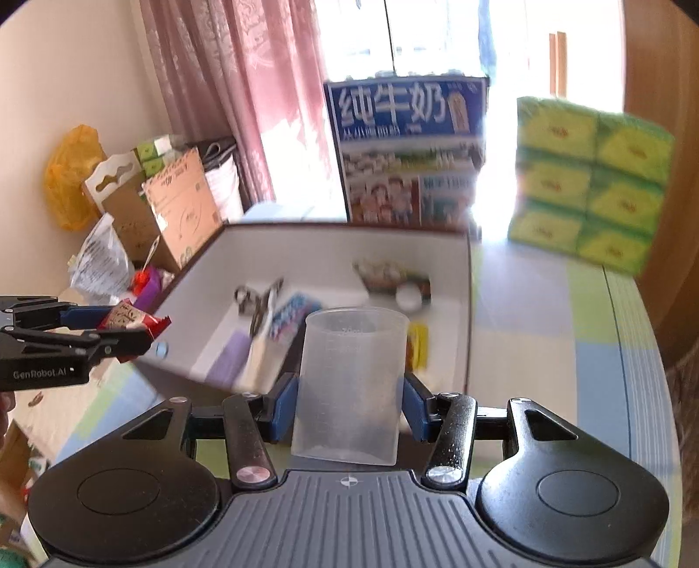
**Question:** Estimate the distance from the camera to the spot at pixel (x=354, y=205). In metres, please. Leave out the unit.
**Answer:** 0.50

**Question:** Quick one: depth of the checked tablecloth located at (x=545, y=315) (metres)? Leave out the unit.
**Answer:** 0.39

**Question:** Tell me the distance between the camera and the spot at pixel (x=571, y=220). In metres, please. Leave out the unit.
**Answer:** 0.42

